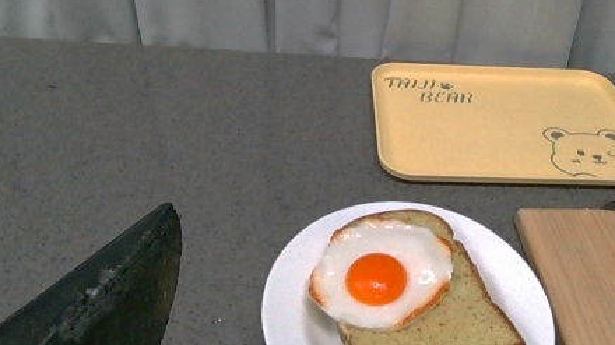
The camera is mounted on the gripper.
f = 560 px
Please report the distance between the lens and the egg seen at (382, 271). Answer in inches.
14.4 in
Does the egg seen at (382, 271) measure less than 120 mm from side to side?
Yes
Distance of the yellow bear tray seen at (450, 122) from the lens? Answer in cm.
63.8 cm
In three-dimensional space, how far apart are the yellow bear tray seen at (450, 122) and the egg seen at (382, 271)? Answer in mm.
304 mm
